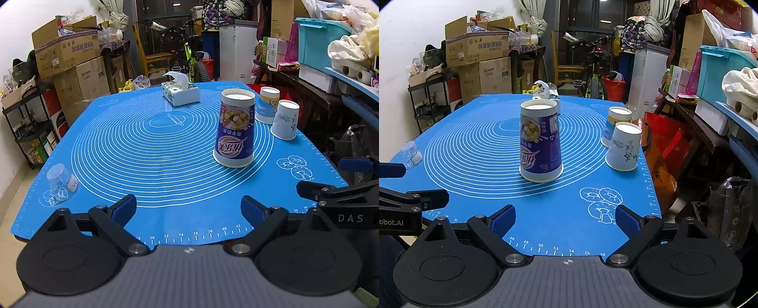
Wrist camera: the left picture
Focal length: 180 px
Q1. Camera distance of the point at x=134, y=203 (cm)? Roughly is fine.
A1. 13 centimetres

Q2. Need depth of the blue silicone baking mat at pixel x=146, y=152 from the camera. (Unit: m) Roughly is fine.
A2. 0.37 metres

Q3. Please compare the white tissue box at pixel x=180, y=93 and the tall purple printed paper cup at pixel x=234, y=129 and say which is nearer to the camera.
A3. The tall purple printed paper cup

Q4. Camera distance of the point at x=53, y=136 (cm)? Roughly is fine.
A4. 102 centimetres

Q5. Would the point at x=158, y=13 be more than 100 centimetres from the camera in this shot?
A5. Yes

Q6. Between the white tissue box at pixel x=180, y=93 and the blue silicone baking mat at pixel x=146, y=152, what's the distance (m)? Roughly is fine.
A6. 0.24 metres

